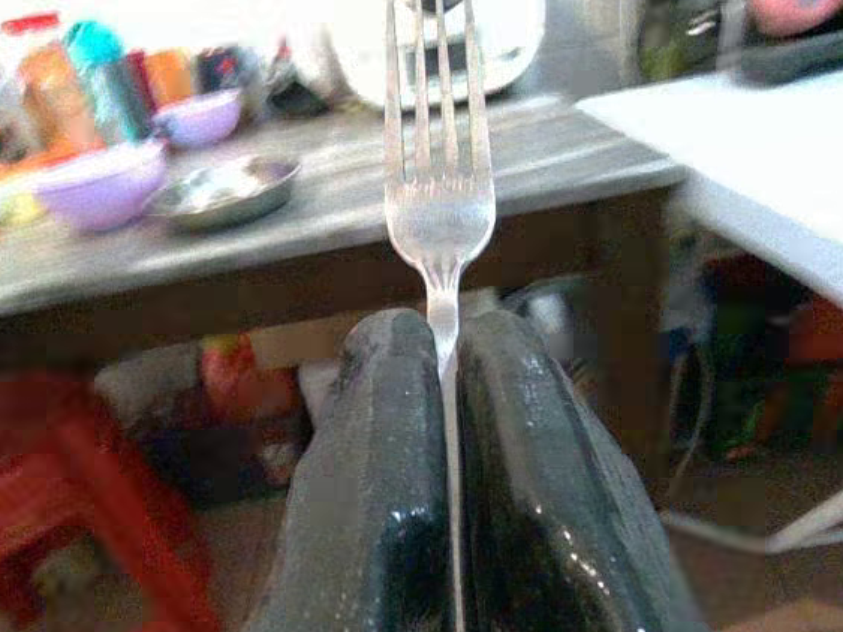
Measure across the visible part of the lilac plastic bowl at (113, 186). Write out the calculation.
Physical size ≈ 11.9 cm
Opposite edges: (45, 206), (165, 172)
Apparent size = √((165 − 45)² + (206 − 172)²) = 125 px
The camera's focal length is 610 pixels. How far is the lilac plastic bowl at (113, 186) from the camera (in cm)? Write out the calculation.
Distance = focal length × physical size / apparent size = 610 × 11.9 / 125 = 58.1 cm
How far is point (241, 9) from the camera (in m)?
1.060
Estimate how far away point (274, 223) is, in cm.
53.6
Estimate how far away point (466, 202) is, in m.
0.124
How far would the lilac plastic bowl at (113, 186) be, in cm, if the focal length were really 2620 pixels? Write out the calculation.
Distance = focal length × physical size / apparent size = 2620 × 11.9 / 125 = 249.4 cm
